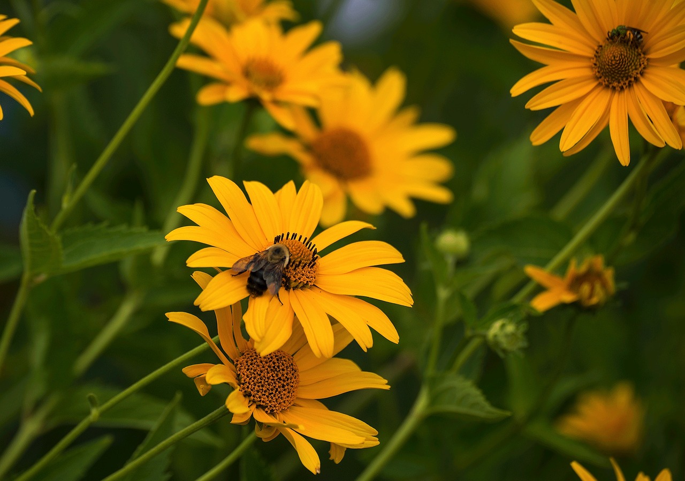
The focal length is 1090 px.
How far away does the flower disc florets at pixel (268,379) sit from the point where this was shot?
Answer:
27.9 cm
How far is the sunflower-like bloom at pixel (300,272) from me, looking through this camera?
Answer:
28.7 cm
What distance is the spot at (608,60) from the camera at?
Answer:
30.7 cm
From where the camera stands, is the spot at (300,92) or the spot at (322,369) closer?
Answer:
the spot at (322,369)
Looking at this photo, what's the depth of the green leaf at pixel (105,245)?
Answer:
31.8 cm
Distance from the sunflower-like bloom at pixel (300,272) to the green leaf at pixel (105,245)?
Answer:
6.6 cm
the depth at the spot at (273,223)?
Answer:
29.6 cm
